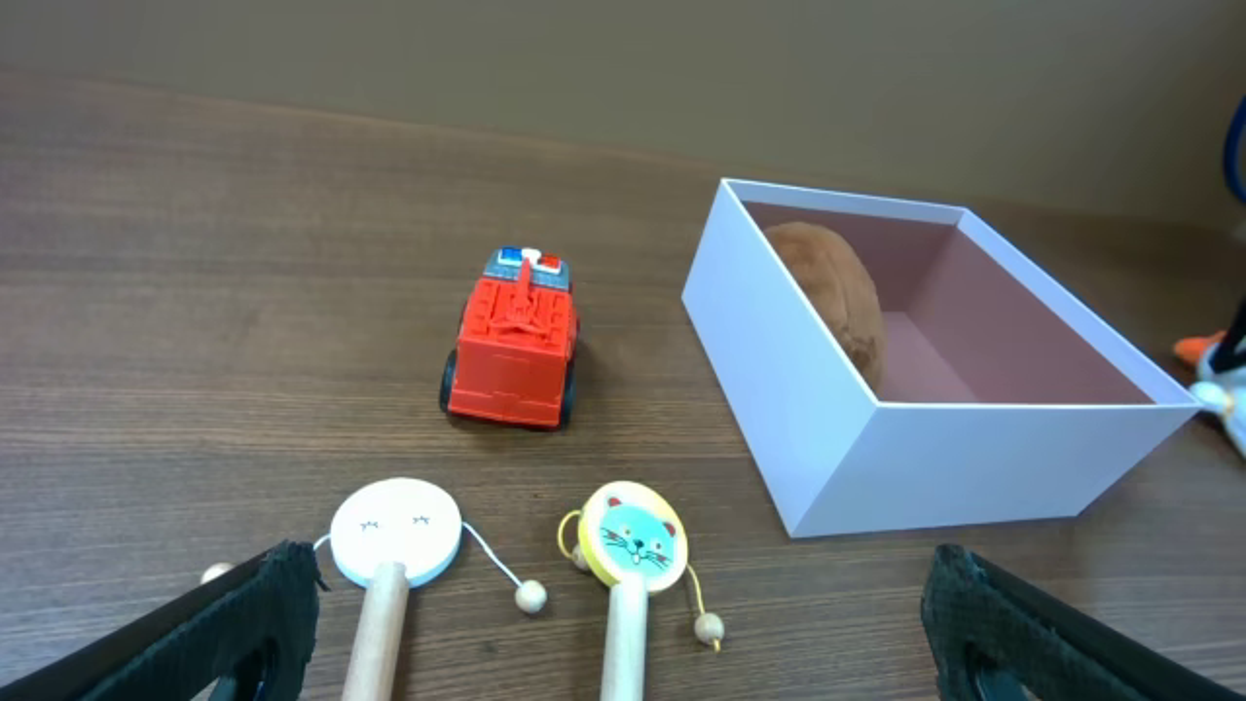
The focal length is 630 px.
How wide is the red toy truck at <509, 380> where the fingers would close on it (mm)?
I'd estimate 50 mm.
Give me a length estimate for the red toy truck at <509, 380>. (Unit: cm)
It's 8.2 cm long.
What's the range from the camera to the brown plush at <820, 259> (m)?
That's 0.347 m.
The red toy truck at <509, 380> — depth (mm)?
Roughly 280 mm from the viewpoint.
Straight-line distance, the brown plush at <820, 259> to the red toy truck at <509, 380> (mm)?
Best guess: 183 mm.
